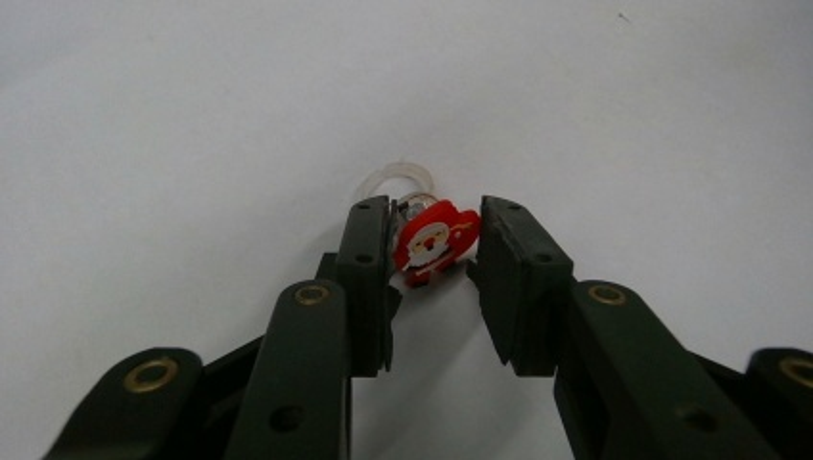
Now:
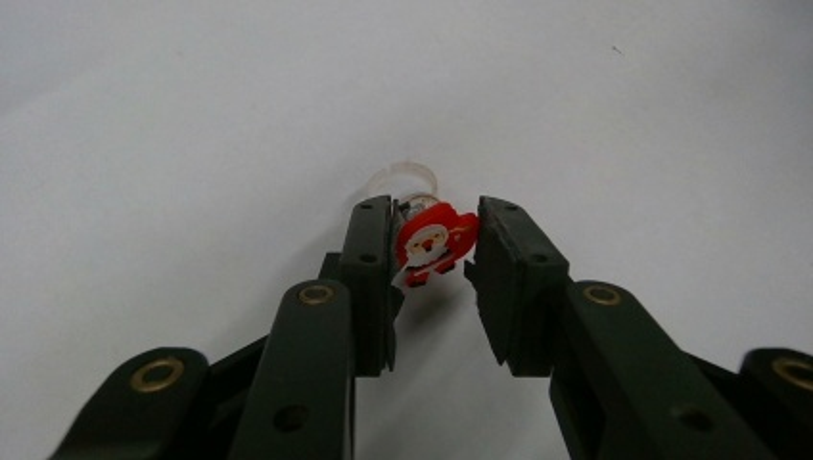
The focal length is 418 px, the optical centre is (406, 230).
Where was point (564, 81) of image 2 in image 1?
[562, 53]
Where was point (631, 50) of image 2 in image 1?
[640, 17]
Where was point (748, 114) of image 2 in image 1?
[774, 84]
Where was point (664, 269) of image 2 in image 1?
[670, 261]
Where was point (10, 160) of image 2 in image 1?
out of view
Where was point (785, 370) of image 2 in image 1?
on the gripper
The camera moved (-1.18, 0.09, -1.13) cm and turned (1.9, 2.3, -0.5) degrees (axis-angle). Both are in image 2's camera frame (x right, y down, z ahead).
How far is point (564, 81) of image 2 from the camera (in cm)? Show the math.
Match in image 1: (562, 53)
Lens distortion: small
Corrected for the turn = (562, 53) rotated by (-1.9, -2.3, 0.5) degrees = (543, 73)
Parallax in x = 543 − 564 = -21 px
Pixels from centre = 543 − 406 = 137 px
Depth = (focal length × move right − pixels from centre × move ahead) ÷ parallax = (418 × (-1.18) − 137 × (-1.13)) ÷ (-21) = (-493.24 − (-154.81)) ÷ (-21) = -338.43 ÷ (-21) = 16.1 cm
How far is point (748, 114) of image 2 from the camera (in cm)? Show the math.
Match in image 1: (774, 84)
Lens distortion: small
Corrected for the turn = (774, 84) rotated by (-1.9, -2.3, 0.5) degrees = (743, 107)
Parallax in y = 107 − 114 = -7 px, too small to triangulate
Depth ≈ 15.9 cm
